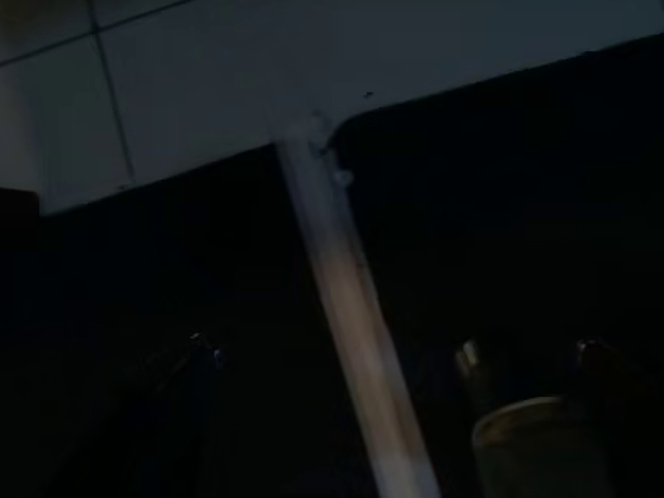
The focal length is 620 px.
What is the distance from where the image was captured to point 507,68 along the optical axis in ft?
2.001

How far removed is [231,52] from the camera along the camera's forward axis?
66.4 centimetres

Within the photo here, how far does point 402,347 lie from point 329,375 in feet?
0.278

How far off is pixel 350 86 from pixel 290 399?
342mm

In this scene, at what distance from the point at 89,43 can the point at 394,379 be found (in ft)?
1.664

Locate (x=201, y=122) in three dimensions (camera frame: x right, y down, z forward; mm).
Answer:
(-141, -137, 671)

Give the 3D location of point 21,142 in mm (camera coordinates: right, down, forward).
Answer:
(-359, -123, 712)

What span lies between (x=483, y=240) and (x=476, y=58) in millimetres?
184

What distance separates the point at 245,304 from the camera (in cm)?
66.7

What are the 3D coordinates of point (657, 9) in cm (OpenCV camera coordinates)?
(31.5, -23.1, 58.7)

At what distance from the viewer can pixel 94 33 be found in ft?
2.282

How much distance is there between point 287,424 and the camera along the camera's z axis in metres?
0.667

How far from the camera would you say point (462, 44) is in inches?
24.33

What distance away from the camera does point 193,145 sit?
67.3 centimetres

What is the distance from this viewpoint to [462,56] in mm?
618

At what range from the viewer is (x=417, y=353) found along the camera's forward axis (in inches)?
25.20

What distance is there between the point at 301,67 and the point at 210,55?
0.337ft

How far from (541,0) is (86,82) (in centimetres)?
49.6
